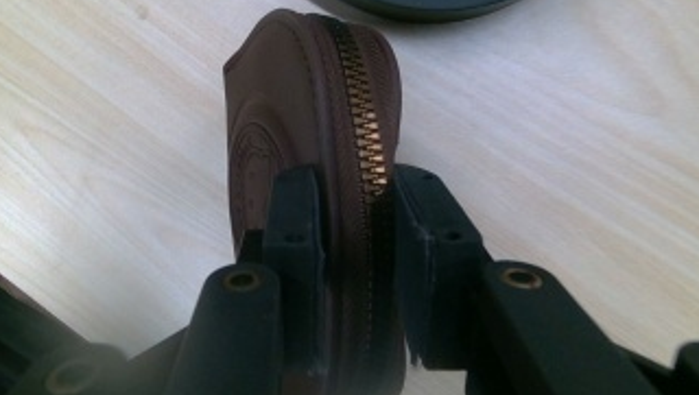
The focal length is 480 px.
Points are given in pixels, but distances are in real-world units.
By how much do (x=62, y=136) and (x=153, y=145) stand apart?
4.7 centimetres

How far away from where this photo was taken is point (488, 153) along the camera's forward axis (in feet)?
0.669

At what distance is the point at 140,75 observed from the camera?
0.206m

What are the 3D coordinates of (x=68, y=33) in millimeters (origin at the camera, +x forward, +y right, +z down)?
(204, -129, -75)

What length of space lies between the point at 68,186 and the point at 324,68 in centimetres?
17.9

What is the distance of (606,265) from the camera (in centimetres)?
21.0

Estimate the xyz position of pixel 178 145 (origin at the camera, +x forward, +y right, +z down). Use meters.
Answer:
(0.210, -0.078, -0.024)

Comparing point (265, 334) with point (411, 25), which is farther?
point (411, 25)

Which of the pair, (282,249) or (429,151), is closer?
(282,249)

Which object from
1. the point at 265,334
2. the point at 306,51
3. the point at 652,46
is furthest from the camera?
the point at 652,46

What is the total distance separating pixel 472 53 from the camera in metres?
0.197

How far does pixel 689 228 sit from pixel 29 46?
29.9 centimetres

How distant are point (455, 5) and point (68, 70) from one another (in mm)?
174

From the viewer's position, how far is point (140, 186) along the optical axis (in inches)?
8.47

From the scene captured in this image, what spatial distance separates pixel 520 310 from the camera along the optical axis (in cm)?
6.5

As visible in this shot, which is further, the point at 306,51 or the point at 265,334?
the point at 306,51

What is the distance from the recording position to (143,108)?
0.684 ft

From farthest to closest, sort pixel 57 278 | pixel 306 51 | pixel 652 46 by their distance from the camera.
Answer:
pixel 57 278 → pixel 652 46 → pixel 306 51

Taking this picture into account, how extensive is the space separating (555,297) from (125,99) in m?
0.200

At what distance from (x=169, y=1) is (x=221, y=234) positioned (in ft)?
0.352

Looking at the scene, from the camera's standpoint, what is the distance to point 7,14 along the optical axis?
8.04 inches

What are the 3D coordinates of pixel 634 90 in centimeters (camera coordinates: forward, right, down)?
(19.6, 11.3, -4.3)

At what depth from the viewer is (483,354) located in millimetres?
73
